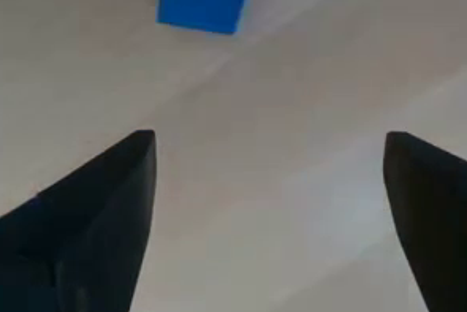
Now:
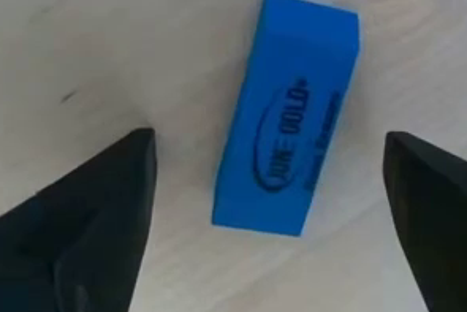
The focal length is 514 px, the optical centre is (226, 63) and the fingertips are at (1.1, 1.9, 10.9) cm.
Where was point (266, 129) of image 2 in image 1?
out of view
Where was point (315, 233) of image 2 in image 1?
[248, 32]
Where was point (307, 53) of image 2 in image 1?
out of view
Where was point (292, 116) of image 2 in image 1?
out of view
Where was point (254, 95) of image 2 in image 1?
out of view
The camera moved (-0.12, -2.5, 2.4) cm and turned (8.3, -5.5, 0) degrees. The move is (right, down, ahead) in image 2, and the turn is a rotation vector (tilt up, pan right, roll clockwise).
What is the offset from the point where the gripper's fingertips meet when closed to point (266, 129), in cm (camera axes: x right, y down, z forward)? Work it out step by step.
In image 1: out of view, so can't triangulate
Depth ≈ 10.0 cm
Right of the camera = (x − centre x) × depth ÷ focal length = (266 − 226) × 10.0 ÷ 514 = 0.8 cm
Down from the camera = (y − centre y) × depth ÷ focal length = (129 − 63) × 10.0 ÷ 514 = 1.3 cm
From the fingertips = (right, down, depth) − fingertips = (0.8, 1.3, 10.0) − (1.1, 1.9, 10.9) = (-0.3, -0.6, -0.9) cm
Would closing now pinch that exact spot? yes
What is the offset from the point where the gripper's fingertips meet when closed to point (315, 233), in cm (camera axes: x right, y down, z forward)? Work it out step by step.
In image 1: (248, 32)
Lens distortion: small
Without the rotation = (248, 32) rotated by (-8.3, 5.5, 0) degrees = (298, 107)
Parallax in y = 107 − 233 = -126 px
Pixels from centre = 107 − 63 = 44 px
Depth = (focal length × move down − pixels from centre × move ahead) ÷ parallax = (514 × (-2.5) − 44 × 2.4) ÷ (-126) = (-1285 − 105.6) ÷ (-126) = -1390.6 ÷ (-126) = 11.0 cm
Right of the camera = (x − centre x) × depth ÷ focal length = (315 − 226) × 11.0 ÷ 514 = 1.9 cm
Down from the camera = (y − centre y) × depth ÷ focal length = (233 − 63) × 11.0 ÷ 514 = 3.6 cm
From the fingertips = (right, down, depth) − fingertips = (1.9, 3.6, 11.0) − (1.1, 1.9, 10.9) = (0.8, 1.7, 0.1) cm
Would closing now pinch that exact spot? maybe
